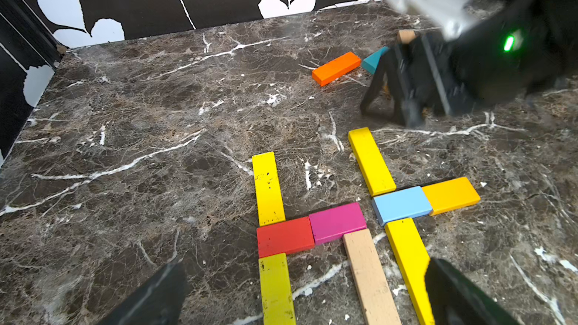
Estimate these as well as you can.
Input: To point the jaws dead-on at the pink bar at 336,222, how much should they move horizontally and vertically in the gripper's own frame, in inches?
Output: 1.5 inches to the right / 4.9 inches down
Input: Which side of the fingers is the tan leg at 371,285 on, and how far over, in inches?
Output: 2.7 inches to the right
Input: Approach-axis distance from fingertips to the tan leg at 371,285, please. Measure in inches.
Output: 3.5 inches
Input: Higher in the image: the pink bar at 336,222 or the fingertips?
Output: the pink bar at 336,222
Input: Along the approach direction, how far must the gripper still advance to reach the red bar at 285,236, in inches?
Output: 5.1 inches
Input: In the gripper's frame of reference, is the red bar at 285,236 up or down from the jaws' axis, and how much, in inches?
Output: 5.1 inches down
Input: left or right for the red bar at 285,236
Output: left
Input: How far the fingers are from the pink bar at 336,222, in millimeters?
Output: 191 millimeters
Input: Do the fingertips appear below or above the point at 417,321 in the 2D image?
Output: above
